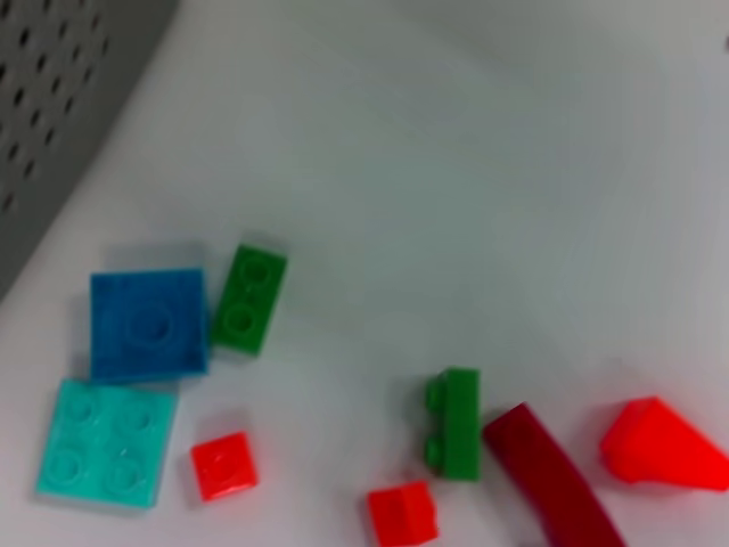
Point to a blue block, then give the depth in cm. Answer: (149, 323), 20 centimetres
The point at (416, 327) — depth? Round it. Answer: 21 centimetres
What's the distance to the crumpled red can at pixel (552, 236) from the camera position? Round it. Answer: not in frame
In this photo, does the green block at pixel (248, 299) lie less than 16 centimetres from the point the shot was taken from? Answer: no
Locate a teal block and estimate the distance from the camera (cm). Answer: (106, 442), 19 centimetres
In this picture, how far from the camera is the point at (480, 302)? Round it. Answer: 22 centimetres
